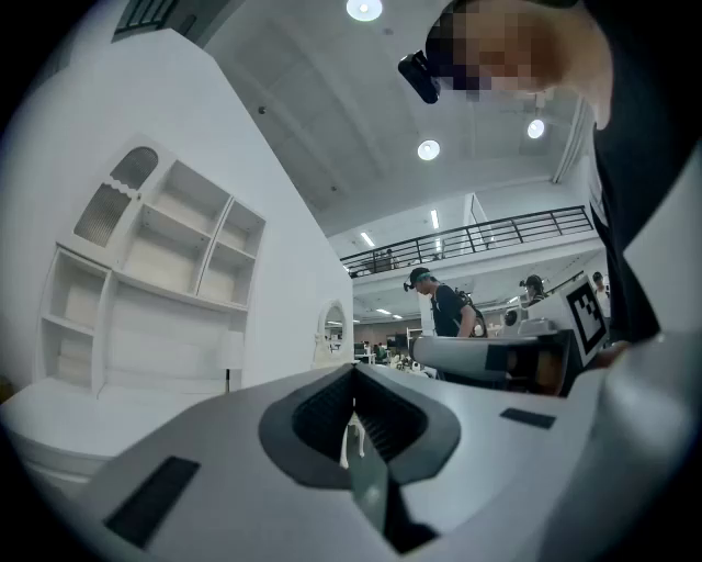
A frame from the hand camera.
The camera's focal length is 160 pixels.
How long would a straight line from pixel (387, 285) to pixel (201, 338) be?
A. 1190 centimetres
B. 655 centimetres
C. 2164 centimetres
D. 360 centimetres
D. 360 centimetres
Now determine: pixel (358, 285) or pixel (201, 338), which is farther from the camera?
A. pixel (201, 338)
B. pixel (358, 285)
B. pixel (358, 285)
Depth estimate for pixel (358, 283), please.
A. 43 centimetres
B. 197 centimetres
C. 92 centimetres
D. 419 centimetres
D. 419 centimetres
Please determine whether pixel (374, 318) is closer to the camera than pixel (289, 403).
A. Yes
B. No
B. No
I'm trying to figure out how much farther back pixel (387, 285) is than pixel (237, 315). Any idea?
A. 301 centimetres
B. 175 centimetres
A. 301 centimetres
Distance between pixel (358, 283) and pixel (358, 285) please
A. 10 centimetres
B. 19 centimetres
A. 10 centimetres
